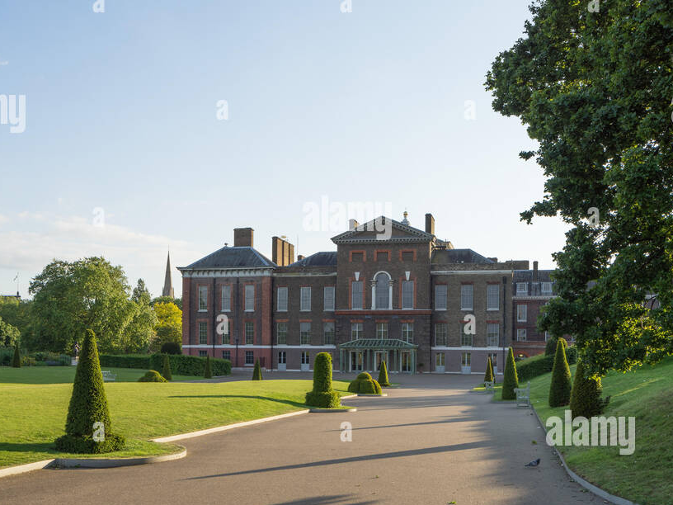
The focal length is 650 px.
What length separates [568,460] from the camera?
14.3 m

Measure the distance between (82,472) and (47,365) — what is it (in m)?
55.2

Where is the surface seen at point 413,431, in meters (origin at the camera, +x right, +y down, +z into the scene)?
(2.48, 5.77, 20.93)

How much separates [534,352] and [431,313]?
1289 cm

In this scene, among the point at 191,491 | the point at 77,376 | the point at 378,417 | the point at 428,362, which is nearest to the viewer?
the point at 191,491

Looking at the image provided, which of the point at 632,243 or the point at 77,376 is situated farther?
the point at 77,376

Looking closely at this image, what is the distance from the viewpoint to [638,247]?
1197 cm

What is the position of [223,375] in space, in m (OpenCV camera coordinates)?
(-10.54, 11.40, 60.90)

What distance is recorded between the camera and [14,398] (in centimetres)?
2435

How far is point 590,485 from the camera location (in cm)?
1198

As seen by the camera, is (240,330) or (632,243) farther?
(240,330)

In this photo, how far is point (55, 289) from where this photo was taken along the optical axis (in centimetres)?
6910

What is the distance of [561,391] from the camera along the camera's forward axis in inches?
1006

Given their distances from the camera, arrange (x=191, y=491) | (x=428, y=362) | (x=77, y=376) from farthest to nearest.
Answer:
(x=428, y=362) > (x=77, y=376) > (x=191, y=491)

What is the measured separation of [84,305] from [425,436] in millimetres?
56786

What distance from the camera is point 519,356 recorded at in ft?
232

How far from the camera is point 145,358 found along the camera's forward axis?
67.1 m

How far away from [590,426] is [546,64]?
975 cm

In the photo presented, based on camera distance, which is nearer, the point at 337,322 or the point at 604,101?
the point at 604,101

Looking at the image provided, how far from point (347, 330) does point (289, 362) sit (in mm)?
7616

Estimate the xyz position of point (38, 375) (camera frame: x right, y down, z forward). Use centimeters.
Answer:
(-2048, 843, 4523)

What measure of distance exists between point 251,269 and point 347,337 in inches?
524

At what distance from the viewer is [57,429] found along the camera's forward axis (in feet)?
55.9
